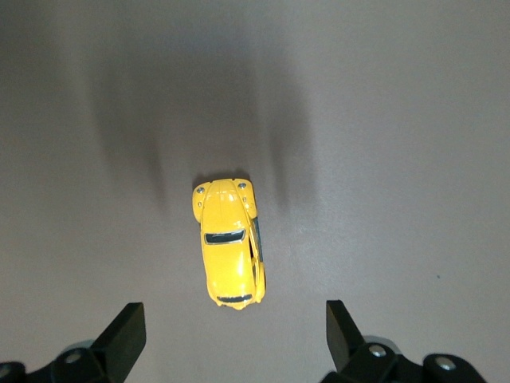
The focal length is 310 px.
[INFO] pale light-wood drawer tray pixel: not visible
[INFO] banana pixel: not in frame
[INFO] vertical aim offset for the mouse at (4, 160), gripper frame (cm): not in view
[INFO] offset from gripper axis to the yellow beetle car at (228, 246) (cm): left by 1, then up by 2
